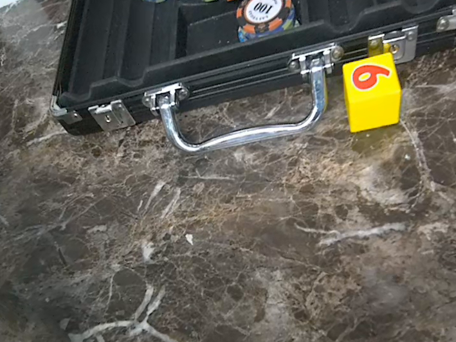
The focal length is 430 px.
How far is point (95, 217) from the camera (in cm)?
30.3
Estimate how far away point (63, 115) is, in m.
0.315
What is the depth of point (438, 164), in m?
0.242
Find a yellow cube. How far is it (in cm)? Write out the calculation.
Position in the image: (372, 91)
Edges: (345, 97), (400, 86)
Span in the image = sqrt((400 - 345)^2 + (97 - 86)^2) = 56 px
True span ≈ 3.0 cm
Distance = focal length * true span / span in the image = 430 * 3.0 / 56 = 23.0 cm
